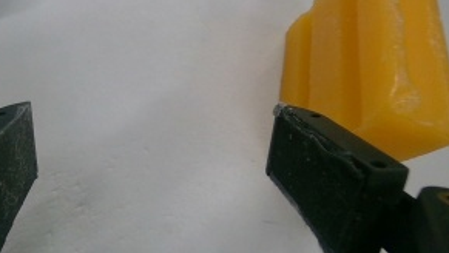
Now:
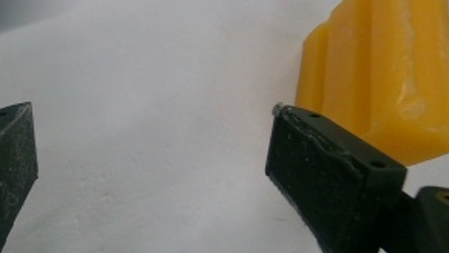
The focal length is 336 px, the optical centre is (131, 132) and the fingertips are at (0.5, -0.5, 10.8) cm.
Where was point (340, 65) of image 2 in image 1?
[326, 57]
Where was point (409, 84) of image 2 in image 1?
[401, 75]
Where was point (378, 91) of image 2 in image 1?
[369, 83]
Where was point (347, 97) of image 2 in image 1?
[336, 91]
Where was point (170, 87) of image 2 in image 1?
[149, 84]
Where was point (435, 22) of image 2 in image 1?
[424, 8]
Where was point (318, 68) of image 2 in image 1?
[303, 60]
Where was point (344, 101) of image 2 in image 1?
[332, 94]
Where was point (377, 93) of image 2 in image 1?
[367, 85]
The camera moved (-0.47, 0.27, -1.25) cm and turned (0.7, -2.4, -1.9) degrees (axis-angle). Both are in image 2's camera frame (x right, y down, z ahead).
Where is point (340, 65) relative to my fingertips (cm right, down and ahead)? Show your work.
In image 1: (326, 57)
Lens distortion: small
Without the rotation = (326, 57) rotated by (-0.7, 2.4, 1.9) degrees = (347, 66)
Disparity in x = 347 − 340 = 7 px, too small to triangulate
Depth by eye ≈ 17.0 cm
Right of the camera = (x − centre x) × depth / focal length = (340 − 131) × 17.0 / 336 = 10.6 cm
Down from the camera = (y − centre y) × depth / focal length = (65 − 132) × 17.0 / 336 = -3.4 cm
From the fingertips = (right, down, depth) − fingertips = (10.6, -3.4, 17.0) − (0.5, -0.5, 10.8) = (10.1, -2.9, 6.2) cm
Between the fingers? no
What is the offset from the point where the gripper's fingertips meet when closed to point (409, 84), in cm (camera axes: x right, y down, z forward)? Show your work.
In image 1: (401, 75)
Lens distortion: small
Without the rotation = (401, 75) rotated by (-0.7, 2.4, 1.9) degrees = (426, 87)
Disparity in x = 426 − 409 = 17 px
Pixels from centre = 426 − 131 = 295 px
Depth = (focal length × move right − pixels from centre × move ahead) / disparity = (336 × (-0.47) − 295 × (-1.25)) / 17 = (-157.92 − (-368.75)) / 17 = 210.83 / 17 = 12.4 cm
Right of the camera = (x − centre x) × depth / focal length = (409 − 131) × 12.4 / 336 = 10.3 cm
Down from the camera = (y − centre y) × depth / focal length = (84 − 132) × 12.4 / 336 = -1.8 cm
From the fingertips = (right, down, depth) − fingertips = (10.3, -1.8, 12.4) − (0.5, -0.5, 10.8) = (9.8, -1.3, 1.6) cm
Between the fingers? no
